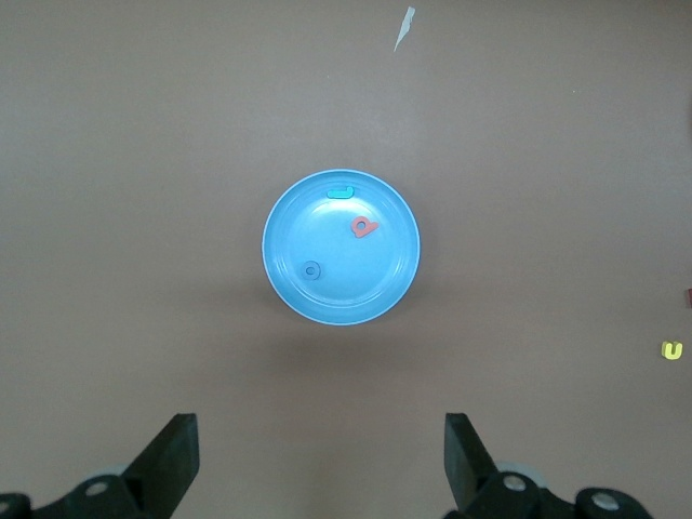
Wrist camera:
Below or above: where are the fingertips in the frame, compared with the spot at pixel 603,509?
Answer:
In the frame, the fingertips are above the spot at pixel 603,509.
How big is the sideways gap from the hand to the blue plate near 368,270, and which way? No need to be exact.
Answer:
34mm to the right, more or less.
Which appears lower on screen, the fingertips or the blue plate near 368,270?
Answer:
In the image, the fingertips appear lower than the blue plate near 368,270.
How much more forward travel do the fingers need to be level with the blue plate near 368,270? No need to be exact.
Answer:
Around 386mm to go.
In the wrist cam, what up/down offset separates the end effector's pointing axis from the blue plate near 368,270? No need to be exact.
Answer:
The blue plate near 368,270 is 20mm up.
